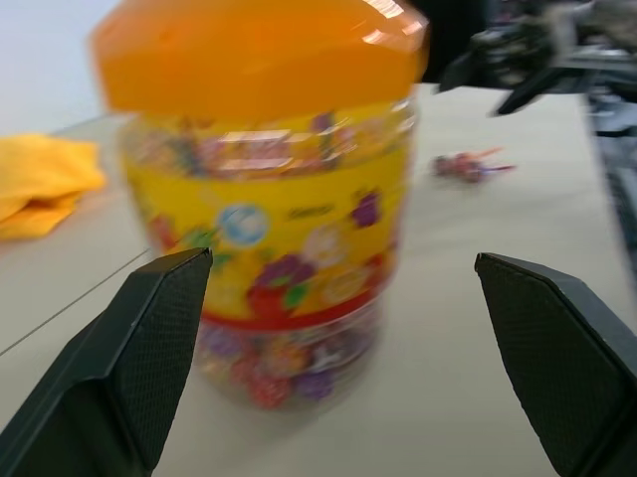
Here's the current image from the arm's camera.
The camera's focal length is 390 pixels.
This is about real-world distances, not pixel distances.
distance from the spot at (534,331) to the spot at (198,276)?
about 71 millimeters
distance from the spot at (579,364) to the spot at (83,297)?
about 309 millimeters
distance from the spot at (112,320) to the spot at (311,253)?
about 88 millimeters
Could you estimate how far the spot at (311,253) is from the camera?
about 145 millimeters
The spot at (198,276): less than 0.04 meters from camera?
no
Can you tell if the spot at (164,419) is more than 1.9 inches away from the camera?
yes
